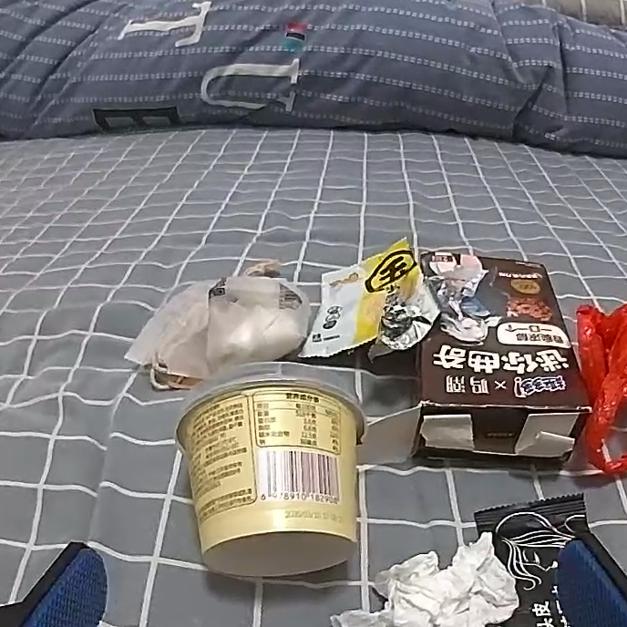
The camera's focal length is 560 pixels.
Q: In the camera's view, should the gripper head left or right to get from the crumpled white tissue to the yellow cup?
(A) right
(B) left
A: B
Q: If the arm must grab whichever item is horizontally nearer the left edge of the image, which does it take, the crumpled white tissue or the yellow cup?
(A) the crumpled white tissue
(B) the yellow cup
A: B
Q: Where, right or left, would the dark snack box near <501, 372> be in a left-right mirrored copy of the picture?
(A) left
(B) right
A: A
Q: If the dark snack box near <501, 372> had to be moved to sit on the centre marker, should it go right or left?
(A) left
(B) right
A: A
